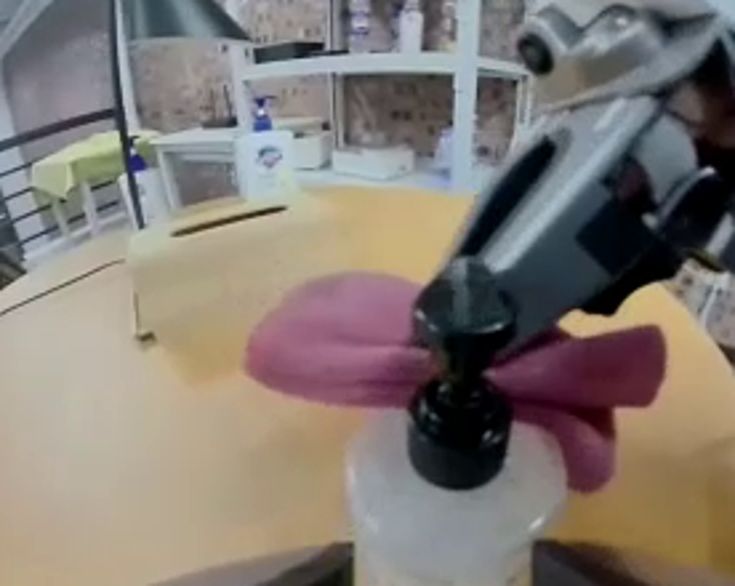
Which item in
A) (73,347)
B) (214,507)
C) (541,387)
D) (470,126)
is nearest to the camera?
(541,387)

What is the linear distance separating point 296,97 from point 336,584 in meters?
2.387

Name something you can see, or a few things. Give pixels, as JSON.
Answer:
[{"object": "round wooden table", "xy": [14, 443]}, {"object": "soap dispenser", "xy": [454, 520]}]

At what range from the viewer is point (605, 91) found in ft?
0.354

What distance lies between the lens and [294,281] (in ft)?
1.491

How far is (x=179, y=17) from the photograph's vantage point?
0.412 meters

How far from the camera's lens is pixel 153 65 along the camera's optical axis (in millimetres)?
2794

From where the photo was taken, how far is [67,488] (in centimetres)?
24.2

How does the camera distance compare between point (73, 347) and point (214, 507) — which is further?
point (73, 347)

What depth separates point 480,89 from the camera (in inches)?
59.19

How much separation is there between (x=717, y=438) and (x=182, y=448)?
0.414 m

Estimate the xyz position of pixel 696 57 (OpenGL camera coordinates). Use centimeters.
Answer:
(8.3, 6.6, -7.9)

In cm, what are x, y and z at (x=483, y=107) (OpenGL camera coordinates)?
(44.8, 76.2, -153.1)

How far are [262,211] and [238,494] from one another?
1.099 feet

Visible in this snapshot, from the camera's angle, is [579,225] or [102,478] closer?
[579,225]

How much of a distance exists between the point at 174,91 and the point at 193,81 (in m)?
0.264

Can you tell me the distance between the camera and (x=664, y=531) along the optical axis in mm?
177

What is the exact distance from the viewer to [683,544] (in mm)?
165
